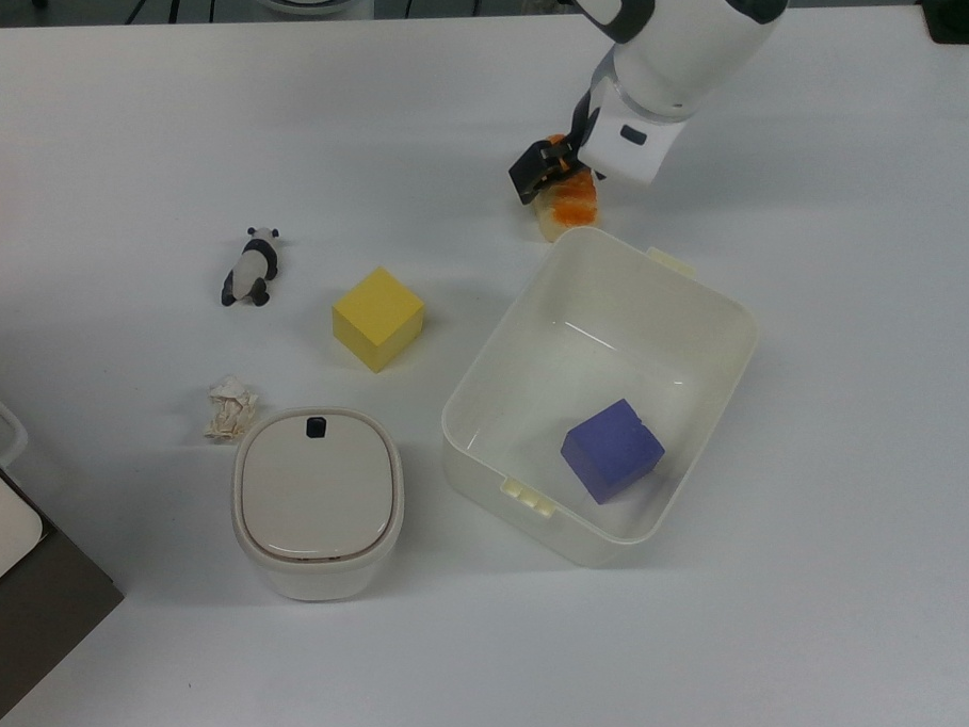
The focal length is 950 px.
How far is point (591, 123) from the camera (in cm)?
78.8
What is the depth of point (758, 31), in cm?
66.9
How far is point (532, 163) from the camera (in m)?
0.888
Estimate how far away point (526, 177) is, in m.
0.913
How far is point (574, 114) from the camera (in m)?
0.859
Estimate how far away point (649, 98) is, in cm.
75.3
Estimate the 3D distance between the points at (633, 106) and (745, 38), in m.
0.112
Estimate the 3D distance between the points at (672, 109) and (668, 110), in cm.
0.3
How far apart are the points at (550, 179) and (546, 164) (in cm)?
4.8
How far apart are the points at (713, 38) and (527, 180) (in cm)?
25.0
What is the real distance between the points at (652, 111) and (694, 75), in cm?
5.8
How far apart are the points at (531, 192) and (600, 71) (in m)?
0.172
